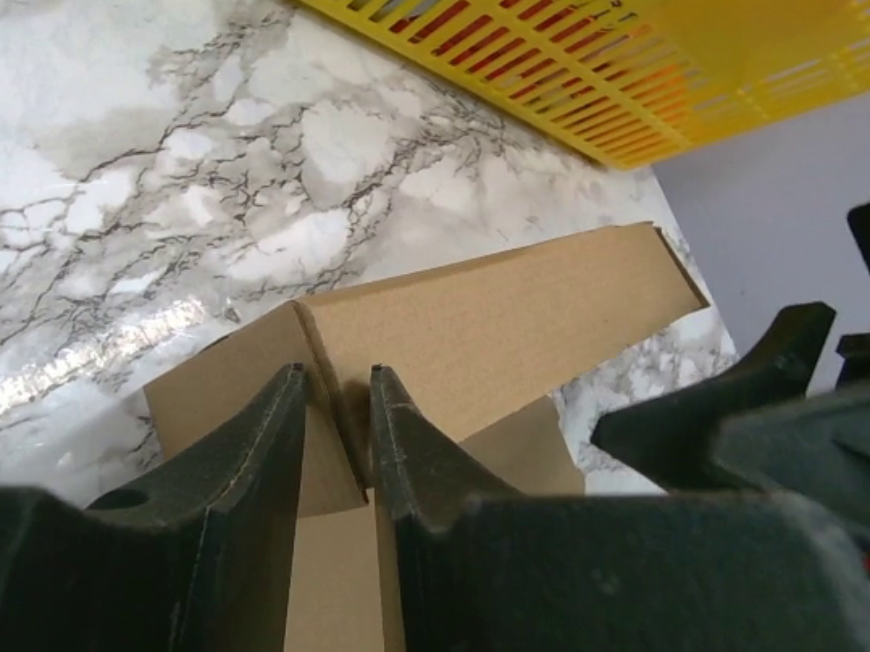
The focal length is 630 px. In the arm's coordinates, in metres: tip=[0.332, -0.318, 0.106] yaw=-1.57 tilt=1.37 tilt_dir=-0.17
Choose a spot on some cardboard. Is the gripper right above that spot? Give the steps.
Cardboard: at (489, 333)
Going straight down, the gripper lands at: (335, 381)
Gap right in the image ≈ 0.052 m
Gap up in the image ≈ 0.024 m
Image right, in the arm's axes = (cos(yaw), sin(yaw)) = (cos(-1.57), sin(-1.57)) = (0.001, -1.000)
Image up, in the arm's axes = (-sin(yaw), cos(yaw)) = (1.000, 0.001)
Move = gap right × image right + gap up × image up = 0.052 × (0.001, -1.000) + 0.024 × (1.000, 0.001) = (0.024, -0.052) m
Goal = tip + move = (0.332, -0.318) + (0.024, -0.052) = (0.356, -0.370) m
Length of the move = √(0.024² + (-0.052)²) = 0.057 m
Lined up (within 0.02 m)? 0.057 ≥ 0.02, so no
